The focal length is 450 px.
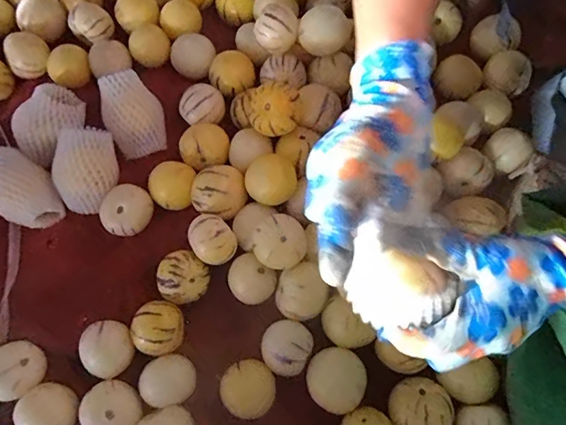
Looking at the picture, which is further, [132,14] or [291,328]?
[132,14]

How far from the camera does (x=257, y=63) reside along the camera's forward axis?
0.561 meters

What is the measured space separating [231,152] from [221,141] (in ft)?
0.057

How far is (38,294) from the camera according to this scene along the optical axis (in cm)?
49.7

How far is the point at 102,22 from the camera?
1.859ft

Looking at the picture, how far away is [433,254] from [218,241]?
0.231 meters

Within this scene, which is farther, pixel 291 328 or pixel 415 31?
pixel 291 328

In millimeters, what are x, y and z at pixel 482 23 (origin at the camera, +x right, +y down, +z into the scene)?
(252, -239, 571)

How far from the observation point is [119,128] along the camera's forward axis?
518mm

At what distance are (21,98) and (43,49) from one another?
0.079m

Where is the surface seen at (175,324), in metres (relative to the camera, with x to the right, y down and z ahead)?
(-0.110, 0.114, 0.452)

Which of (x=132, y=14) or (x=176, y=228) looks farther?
(x=132, y=14)

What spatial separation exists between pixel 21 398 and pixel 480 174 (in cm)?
53.0

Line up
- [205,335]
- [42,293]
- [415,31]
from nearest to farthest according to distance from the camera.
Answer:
[415,31] → [42,293] → [205,335]

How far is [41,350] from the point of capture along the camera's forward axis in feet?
1.514

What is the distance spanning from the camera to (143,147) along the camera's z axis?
53.1 cm

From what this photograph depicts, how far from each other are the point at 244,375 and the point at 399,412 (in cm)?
15.3

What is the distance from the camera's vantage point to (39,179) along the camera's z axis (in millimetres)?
502

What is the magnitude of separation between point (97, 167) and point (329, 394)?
1.124ft

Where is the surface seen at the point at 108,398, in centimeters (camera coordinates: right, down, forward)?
(-16.9, 18.0, 43.0)

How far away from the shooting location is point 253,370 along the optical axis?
450 millimetres

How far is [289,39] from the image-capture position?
0.518m

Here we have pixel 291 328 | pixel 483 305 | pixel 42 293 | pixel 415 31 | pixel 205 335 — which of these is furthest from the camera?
pixel 205 335
